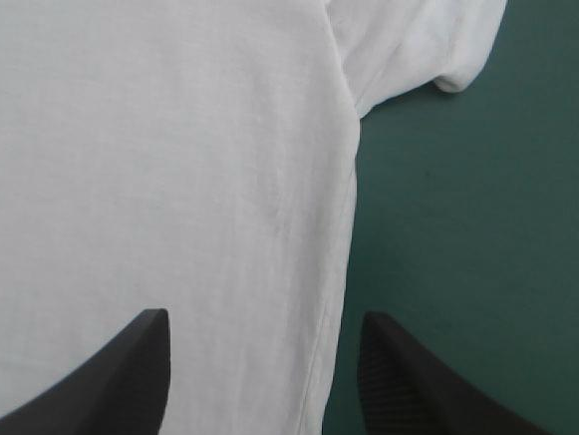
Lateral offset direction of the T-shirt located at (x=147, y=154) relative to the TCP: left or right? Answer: left
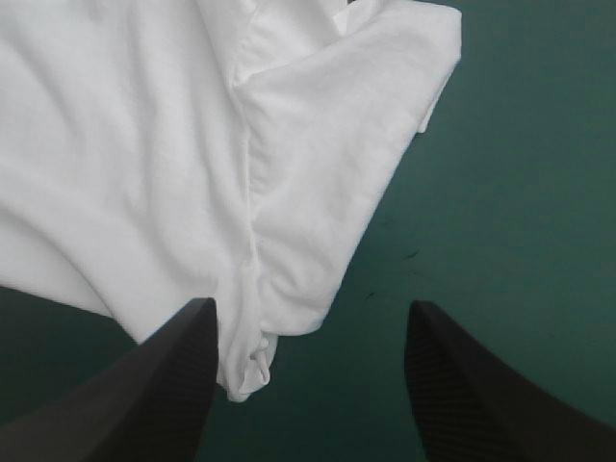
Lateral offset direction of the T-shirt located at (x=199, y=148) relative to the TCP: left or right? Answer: left
